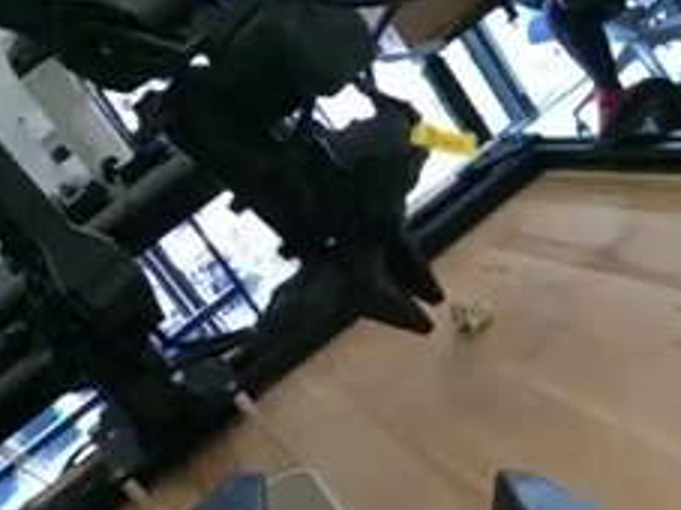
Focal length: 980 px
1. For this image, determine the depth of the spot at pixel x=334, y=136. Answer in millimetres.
567 millimetres
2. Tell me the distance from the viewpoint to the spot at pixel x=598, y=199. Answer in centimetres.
68.6 centimetres
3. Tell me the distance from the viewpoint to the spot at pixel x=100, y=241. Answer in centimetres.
72.4 centimetres
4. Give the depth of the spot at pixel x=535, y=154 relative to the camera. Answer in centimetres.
81.1 centimetres
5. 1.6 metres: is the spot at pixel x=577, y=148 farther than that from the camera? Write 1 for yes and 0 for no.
0
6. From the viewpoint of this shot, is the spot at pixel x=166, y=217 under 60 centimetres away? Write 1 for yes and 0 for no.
0
